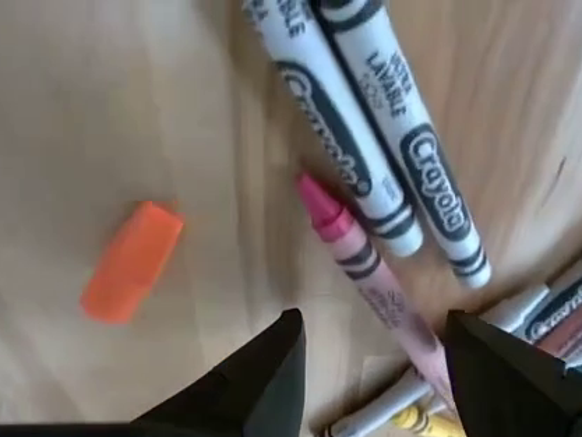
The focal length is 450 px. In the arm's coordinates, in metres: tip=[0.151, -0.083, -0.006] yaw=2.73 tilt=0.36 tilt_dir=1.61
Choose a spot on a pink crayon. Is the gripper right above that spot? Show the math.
Pink crayon: pixel (338, 229)
Going straight down, the gripper lands at: (382, 325)
Gap right in the image ≈ -0.011 m
Gap up in the image ≈ 0.029 m
Image right, in the arm's axes = (cos(yaw), sin(yaw)) = (cos(2.73), sin(2.73)) = (-0.916, 0.400)
Image up, in the arm's axes = (-sin(yaw), cos(yaw)) = (-0.400, -0.916)
Move = gap right × image right + gap up × image up = -0.011 × (-0.916, 0.400) + 0.029 × (-0.400, -0.916) = (-0.002, -0.031) m
Target = tip + move = (0.151, -0.083) + (-0.002, -0.031) = (0.149, -0.114) m
Length of the move = √((-0.002)² + (-0.031)²) = 0.031 m
Lined up (within 0.02 m)? 0.031 ≥ 0.02, so no
